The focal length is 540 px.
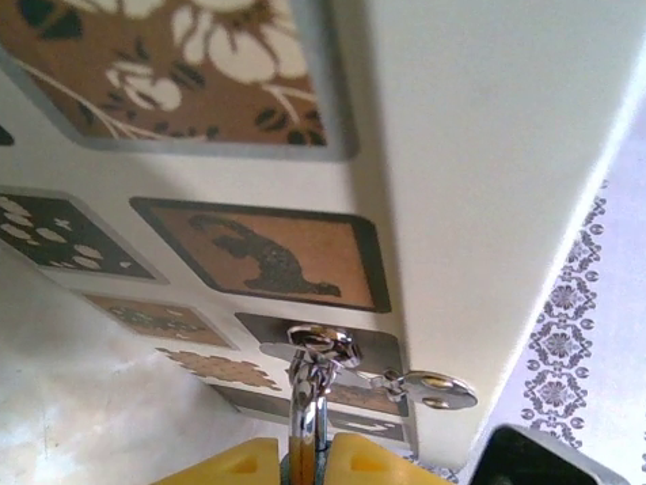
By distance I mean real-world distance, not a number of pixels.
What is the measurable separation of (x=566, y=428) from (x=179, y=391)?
2.003 feet

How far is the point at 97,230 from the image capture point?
0.07 m

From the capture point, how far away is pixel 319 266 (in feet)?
0.22

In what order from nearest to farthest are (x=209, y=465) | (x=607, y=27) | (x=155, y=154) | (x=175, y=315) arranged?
(x=607, y=27) < (x=155, y=154) < (x=209, y=465) < (x=175, y=315)

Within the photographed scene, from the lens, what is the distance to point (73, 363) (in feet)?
0.36

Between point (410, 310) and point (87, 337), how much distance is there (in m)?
0.08

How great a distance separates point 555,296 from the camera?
2.215 feet

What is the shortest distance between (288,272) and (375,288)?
0.01 metres

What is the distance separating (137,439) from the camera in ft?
0.45

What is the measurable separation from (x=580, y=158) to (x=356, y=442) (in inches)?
2.40

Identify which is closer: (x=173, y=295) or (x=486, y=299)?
(x=486, y=299)

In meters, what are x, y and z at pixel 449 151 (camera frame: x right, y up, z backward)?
(0.010, 0.007, -0.044)

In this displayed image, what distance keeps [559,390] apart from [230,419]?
56.7 centimetres

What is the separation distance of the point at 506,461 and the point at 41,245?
0.544 feet

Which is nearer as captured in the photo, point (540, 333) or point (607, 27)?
point (607, 27)

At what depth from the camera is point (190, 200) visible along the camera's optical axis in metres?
0.06

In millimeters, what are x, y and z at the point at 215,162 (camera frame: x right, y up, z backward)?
(-11, 8, -52)

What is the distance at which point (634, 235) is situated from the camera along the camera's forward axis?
671mm

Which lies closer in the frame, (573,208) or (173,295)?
(573,208)

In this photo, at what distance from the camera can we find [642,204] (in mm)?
678

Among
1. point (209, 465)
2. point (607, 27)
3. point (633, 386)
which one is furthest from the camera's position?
point (633, 386)

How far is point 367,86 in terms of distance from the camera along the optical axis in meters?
0.04

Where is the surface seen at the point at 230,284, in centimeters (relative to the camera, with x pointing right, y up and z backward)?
(-1.4, -0.6, -8.0)
